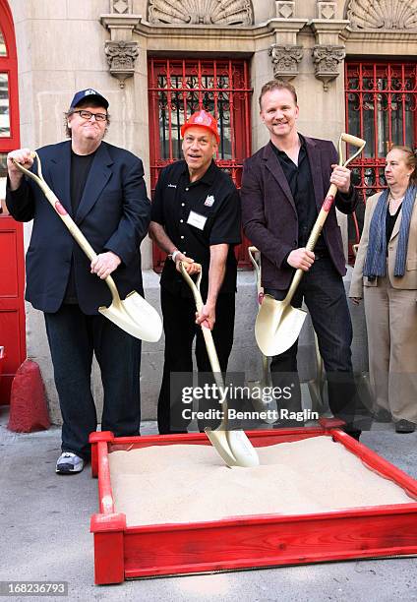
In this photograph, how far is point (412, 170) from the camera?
5133mm

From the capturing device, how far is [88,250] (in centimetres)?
368

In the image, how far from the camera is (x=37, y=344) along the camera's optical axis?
17.3 feet

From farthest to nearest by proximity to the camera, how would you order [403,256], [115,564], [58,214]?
1. [403,256]
2. [58,214]
3. [115,564]

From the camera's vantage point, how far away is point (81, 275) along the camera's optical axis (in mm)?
3945

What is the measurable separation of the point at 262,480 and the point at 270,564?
520mm

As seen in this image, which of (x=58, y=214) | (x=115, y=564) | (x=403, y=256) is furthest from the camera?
(x=403, y=256)

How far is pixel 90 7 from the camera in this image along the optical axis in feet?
17.0

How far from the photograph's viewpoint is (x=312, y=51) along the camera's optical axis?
5434 mm

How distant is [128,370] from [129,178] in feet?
3.50

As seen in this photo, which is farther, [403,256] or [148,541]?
[403,256]

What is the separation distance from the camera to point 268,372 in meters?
5.22

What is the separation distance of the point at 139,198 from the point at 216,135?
0.55 metres

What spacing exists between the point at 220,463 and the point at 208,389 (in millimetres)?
657

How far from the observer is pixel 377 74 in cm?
586

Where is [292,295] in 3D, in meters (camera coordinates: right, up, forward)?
(0.44, 0.03, 3.91)

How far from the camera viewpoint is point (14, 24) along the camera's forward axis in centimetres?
524

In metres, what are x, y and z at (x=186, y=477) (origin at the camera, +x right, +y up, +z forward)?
(-0.10, -0.81, 3.40)

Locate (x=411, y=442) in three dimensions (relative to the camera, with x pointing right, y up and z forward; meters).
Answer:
(1.30, -0.90, 4.75)

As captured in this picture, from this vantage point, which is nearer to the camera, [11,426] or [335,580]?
[335,580]

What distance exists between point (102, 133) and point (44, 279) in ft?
2.78

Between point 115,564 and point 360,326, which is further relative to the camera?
point 360,326

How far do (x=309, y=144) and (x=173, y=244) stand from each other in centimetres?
96
